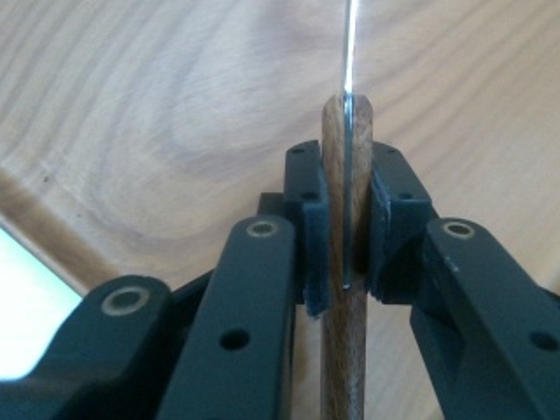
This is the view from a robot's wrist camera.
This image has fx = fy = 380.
Which is further into the scene, the tray located at [160, 112] or the handle located at [345, 263]?
the tray
Roughly how far is the tray located at [160, 112] from pixel [252, 25] in the actual scene? [cm]
around 4.1 centimetres
i need the depth for pixel [88, 60]
[cm]
around 11.9 centimetres
